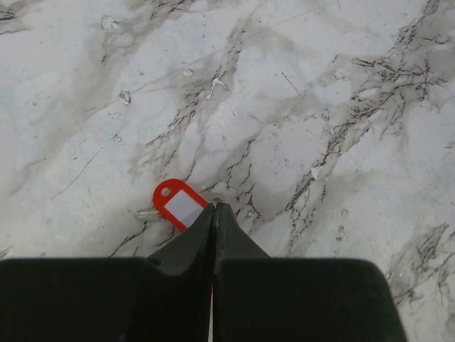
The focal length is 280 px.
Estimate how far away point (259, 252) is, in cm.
8.3
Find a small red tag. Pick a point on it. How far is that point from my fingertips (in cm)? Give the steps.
Where the fingertips would meet: pixel (216, 209), depth ≈ 14.9 cm
Small red tag: pixel (178, 202), depth ≈ 16.4 cm
Forward = object depth − fingertip depth = 16.4 − 14.9 = 1.5 cm
Right of the fingertips ≈ -2.3 cm
Down from the fingertips ≈ -0.2 cm
Total distance = √(forward² + right² + down²) = √(1.5² + (-2.3)² + (-0.2)²) = 2.8 cm
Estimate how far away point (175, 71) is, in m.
0.174
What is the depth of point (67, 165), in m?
0.153
